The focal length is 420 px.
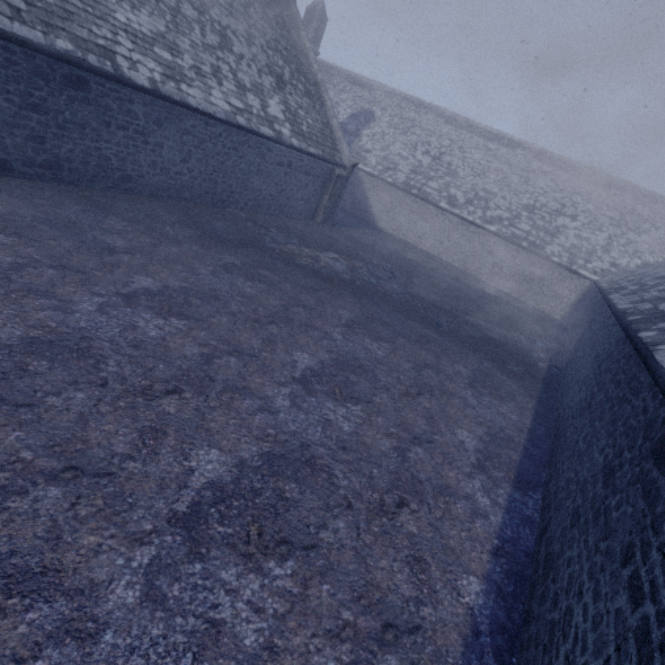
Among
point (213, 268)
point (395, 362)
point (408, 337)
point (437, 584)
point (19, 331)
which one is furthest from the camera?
point (408, 337)

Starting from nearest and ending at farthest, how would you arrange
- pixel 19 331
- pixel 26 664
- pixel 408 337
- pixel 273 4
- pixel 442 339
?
pixel 26 664, pixel 19 331, pixel 408 337, pixel 442 339, pixel 273 4

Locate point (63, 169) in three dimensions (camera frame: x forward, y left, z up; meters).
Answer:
(11.25, 6.64, 4.02)

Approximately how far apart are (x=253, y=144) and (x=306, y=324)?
30.8ft

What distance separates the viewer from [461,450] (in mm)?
6986

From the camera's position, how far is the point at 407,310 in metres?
13.4

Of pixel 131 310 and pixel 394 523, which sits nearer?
pixel 394 523

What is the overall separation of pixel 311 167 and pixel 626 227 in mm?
20016

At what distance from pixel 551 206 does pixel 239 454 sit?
27917 millimetres

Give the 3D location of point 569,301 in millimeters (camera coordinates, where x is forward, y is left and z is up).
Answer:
(24071, -14184, 1855)

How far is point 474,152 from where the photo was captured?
2977cm

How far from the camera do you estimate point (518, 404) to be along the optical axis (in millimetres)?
9849

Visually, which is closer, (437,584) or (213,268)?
(437,584)

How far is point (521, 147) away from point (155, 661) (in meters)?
34.3

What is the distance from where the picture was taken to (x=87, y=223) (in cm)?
973

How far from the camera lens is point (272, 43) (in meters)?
17.9

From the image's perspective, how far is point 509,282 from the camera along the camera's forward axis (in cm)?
2569

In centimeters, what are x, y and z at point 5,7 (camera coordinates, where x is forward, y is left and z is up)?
(922, 643, 643)

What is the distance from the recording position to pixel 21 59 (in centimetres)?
959

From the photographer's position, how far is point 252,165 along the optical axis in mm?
16131

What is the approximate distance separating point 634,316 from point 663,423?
16.5ft

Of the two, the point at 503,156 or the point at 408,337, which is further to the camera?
the point at 503,156

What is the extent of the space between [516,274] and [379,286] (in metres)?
14.6
